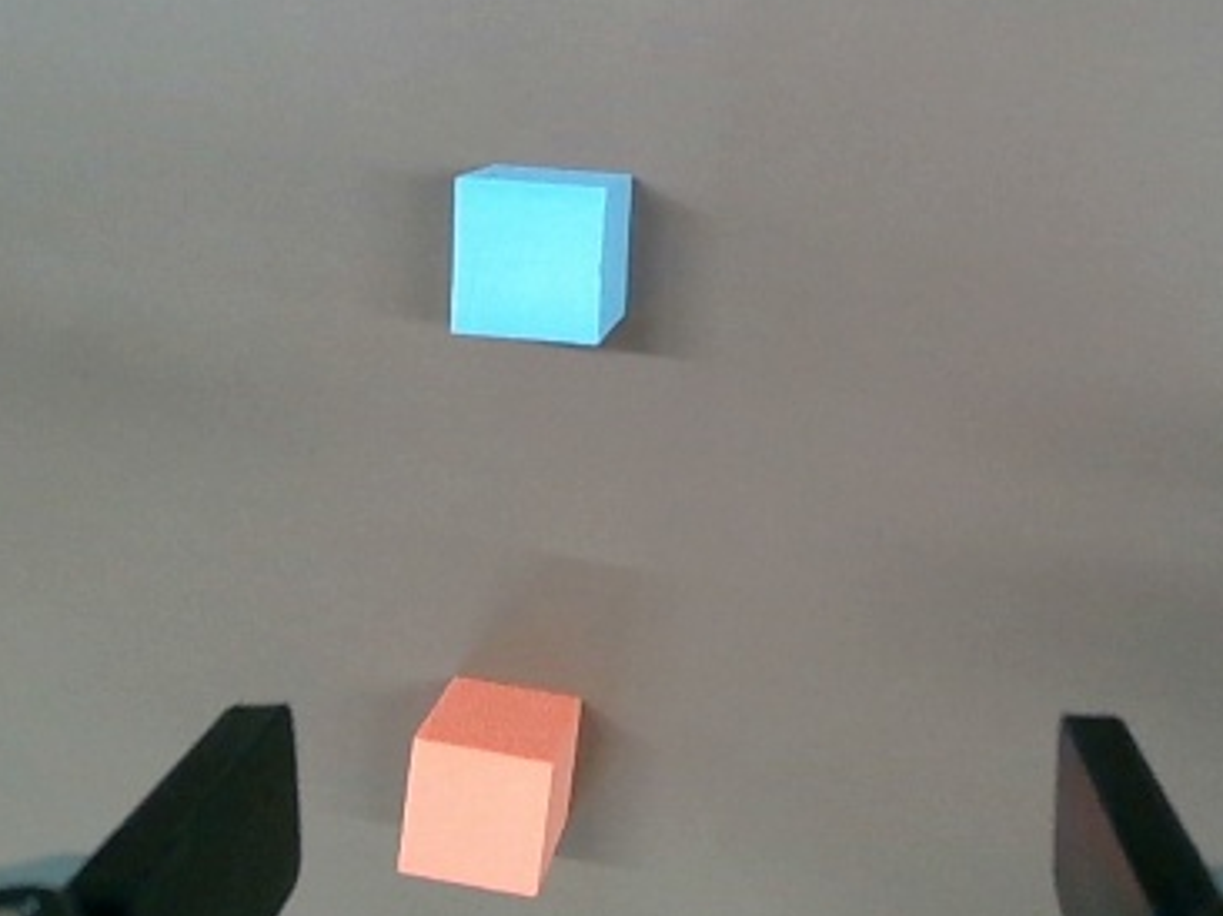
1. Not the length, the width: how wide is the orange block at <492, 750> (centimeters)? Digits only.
6.9
